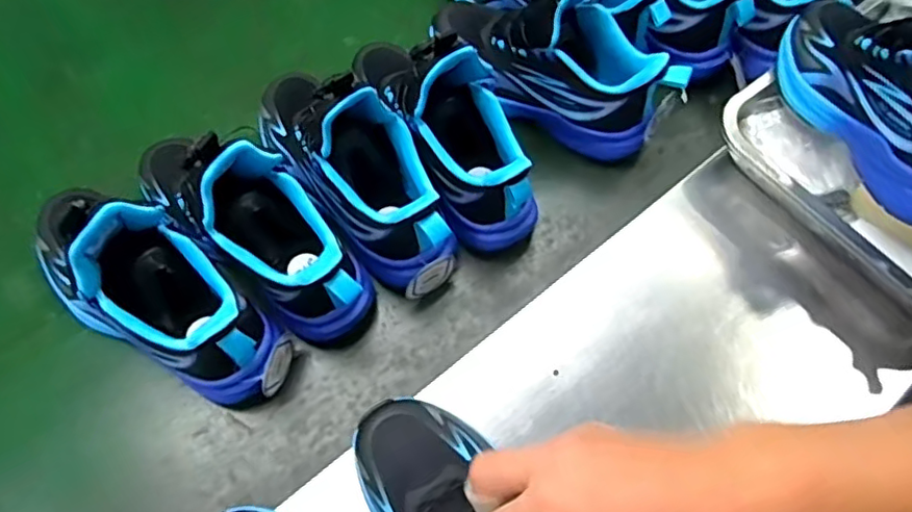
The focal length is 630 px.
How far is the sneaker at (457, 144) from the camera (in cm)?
52.9
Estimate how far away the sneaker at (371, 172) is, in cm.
51.4
